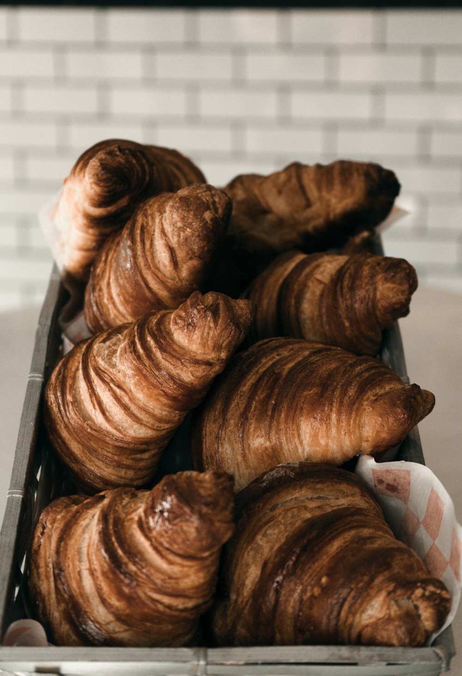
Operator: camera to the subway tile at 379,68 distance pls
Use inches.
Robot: I'd say 88.2 inches.
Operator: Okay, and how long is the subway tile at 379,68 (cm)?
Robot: About 14.6 centimeters.
